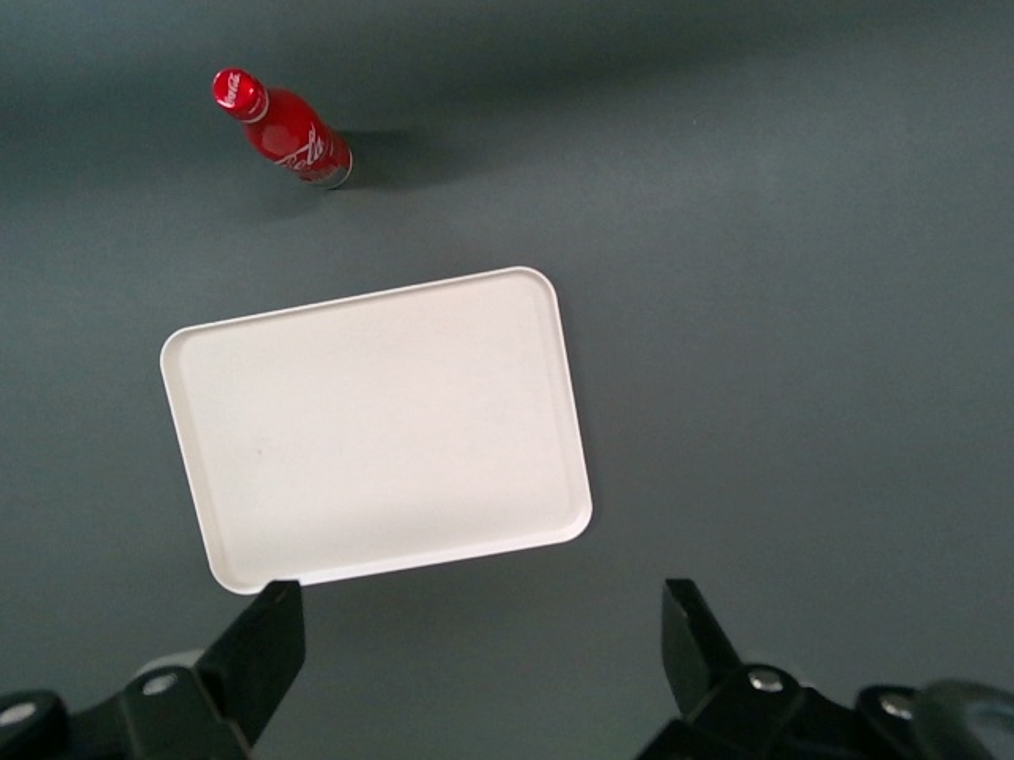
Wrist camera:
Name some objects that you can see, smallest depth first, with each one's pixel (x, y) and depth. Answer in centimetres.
red bottle: [278, 122]; 42.8 cm
white rectangular tray: [412, 426]; 58.3 cm

